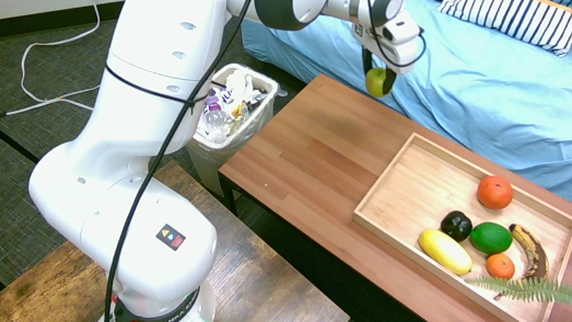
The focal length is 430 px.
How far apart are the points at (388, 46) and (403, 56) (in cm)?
5.4
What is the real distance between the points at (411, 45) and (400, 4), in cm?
10.3
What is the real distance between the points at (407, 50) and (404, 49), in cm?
0.8
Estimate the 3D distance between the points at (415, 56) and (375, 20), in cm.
15.9
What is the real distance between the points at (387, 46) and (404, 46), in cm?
5.6
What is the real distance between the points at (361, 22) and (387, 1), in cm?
6.5
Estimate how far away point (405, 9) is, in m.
0.910
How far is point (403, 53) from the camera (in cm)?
89.6
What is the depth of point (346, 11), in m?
0.830
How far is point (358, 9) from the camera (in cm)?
81.0
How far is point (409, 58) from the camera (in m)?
0.908
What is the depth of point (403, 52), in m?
0.895
